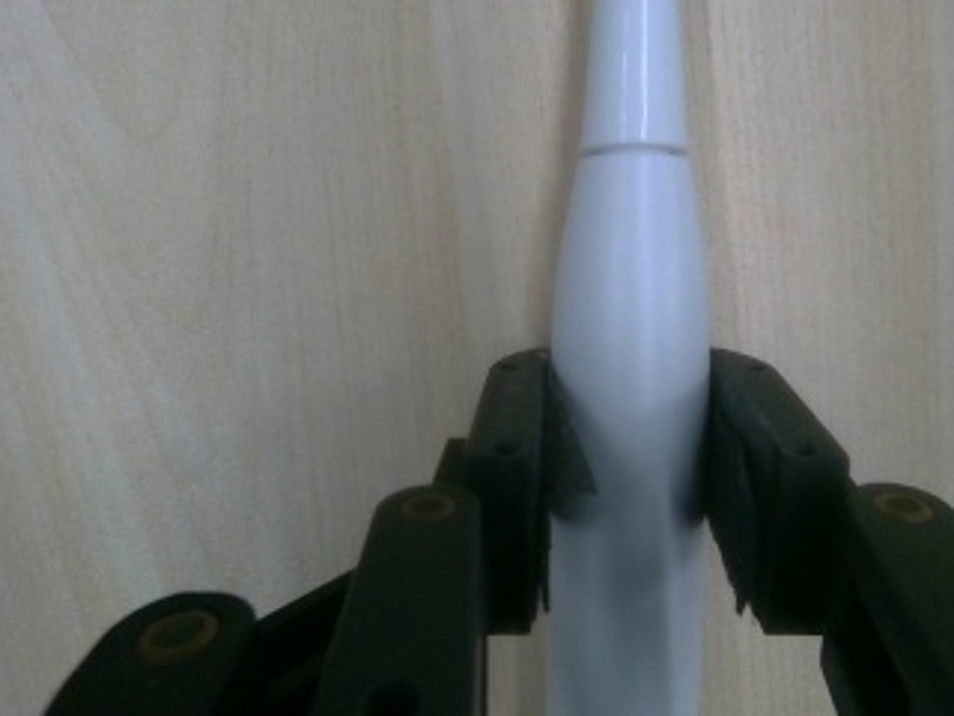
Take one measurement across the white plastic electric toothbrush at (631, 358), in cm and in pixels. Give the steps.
Real span ≈ 2.1 cm
Opposite edges: (552, 357), (707, 359)
Span in pixels = sqrt((707 - 552)^2 + (359 - 357)^2) = 155 px
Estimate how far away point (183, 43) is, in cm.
10.2
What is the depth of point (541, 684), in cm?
10.7
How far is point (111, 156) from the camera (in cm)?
10.4
